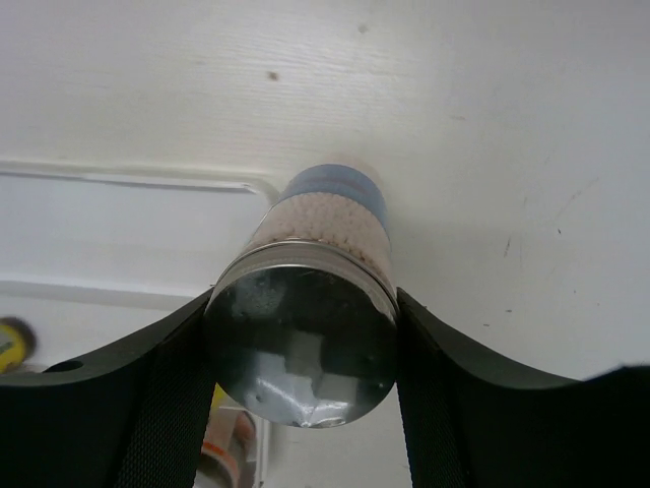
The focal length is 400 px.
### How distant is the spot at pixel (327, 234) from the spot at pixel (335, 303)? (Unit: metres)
Approximately 0.027 m.

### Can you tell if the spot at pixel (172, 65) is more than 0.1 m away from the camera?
yes

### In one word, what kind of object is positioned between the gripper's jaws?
Container

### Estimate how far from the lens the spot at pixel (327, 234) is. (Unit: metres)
Close to 0.127 m.

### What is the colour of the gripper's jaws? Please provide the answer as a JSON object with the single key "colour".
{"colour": "black"}

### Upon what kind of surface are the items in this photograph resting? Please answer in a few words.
A white, slightly marked surface

